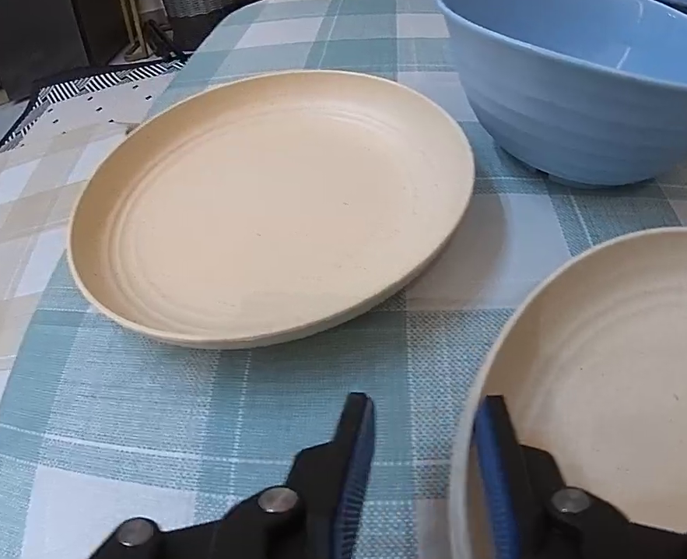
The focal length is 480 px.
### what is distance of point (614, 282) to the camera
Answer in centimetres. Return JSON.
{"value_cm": 18.6}

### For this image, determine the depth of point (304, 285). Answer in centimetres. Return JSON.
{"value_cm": 23.5}

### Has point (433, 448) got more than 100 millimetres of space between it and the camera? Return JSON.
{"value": true}

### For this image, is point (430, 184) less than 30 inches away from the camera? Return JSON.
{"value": true}

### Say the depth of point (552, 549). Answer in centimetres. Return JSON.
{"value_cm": 6.3}

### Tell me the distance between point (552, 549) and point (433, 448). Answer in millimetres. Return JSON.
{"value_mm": 120}

